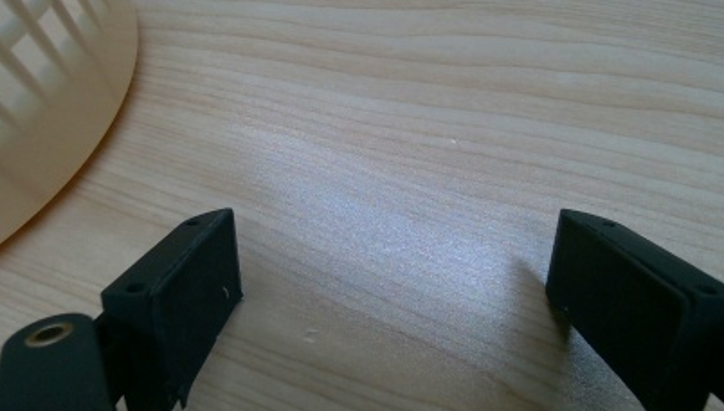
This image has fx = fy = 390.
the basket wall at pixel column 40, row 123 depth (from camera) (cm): 11.0
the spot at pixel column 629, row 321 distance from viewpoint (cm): 6.9
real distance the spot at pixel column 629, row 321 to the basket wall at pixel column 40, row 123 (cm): 15.1
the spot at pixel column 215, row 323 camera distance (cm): 7.5
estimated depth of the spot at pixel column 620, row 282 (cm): 7.0
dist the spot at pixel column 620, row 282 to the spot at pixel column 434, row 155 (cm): 6.4
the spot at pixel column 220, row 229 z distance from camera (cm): 7.8
